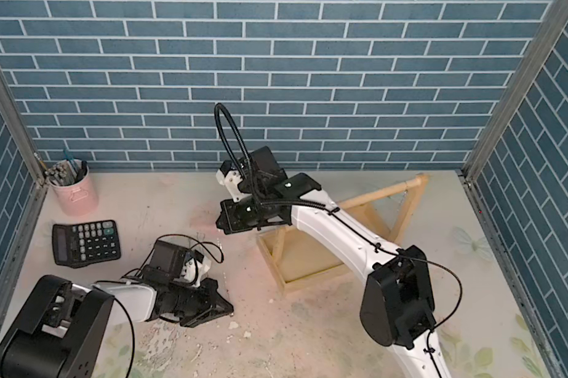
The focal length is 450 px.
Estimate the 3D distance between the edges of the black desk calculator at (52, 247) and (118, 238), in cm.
14.7
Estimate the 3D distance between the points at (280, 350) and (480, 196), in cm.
74.1
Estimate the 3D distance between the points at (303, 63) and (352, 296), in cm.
53.0
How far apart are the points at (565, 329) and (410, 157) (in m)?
0.539
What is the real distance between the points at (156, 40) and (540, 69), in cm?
84.5
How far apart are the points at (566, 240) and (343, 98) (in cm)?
55.6
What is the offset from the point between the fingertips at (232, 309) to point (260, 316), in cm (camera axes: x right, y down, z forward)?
5.9, 2.0, 2.1
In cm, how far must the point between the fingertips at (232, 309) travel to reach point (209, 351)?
9.6
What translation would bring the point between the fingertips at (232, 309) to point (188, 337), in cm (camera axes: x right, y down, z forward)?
-9.1, 5.6, -0.9
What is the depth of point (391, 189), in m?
0.872
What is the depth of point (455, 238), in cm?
110.8
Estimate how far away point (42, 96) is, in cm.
108.3
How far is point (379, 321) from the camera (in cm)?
63.1
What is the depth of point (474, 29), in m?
0.959
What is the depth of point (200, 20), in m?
0.943
